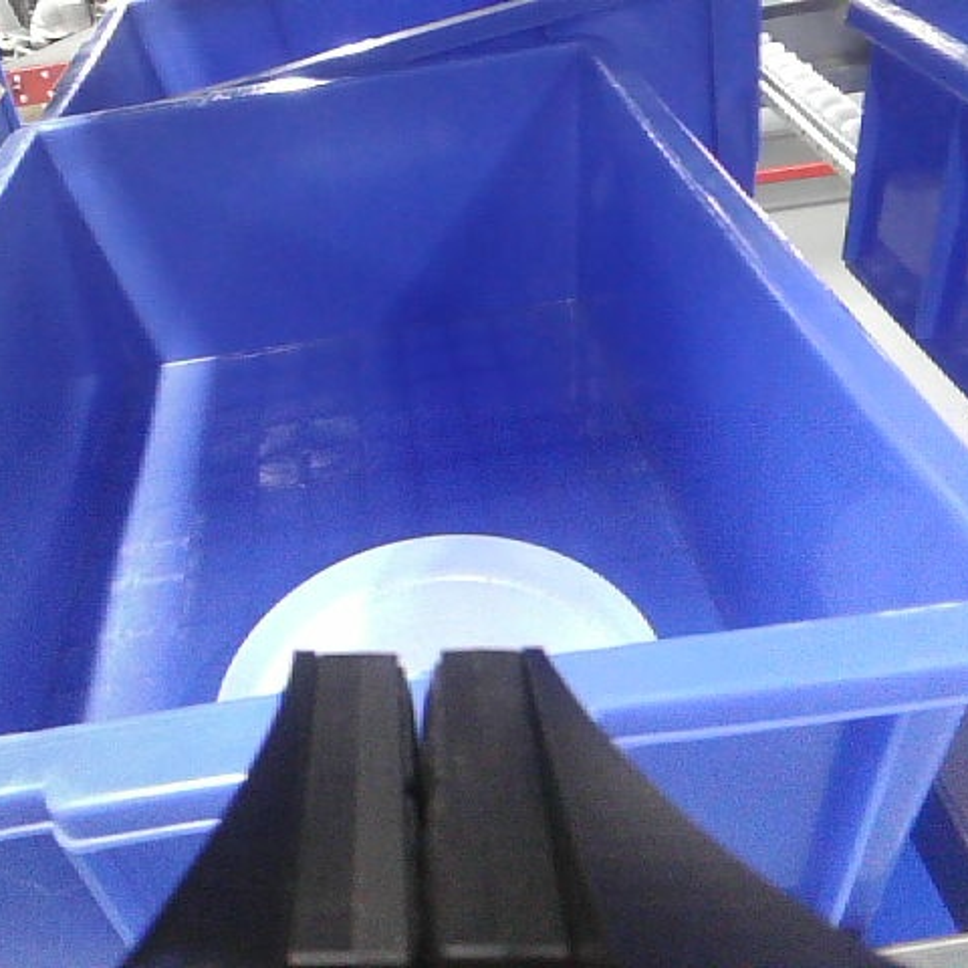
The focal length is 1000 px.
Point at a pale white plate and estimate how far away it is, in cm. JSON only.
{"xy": [416, 599], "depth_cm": 43.4}
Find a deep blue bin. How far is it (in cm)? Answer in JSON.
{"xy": [329, 321], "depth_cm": 67.7}
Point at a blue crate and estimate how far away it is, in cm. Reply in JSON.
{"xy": [156, 49], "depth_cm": 90.7}
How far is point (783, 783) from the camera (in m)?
0.266
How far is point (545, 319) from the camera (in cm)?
66.9
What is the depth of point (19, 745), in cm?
23.6
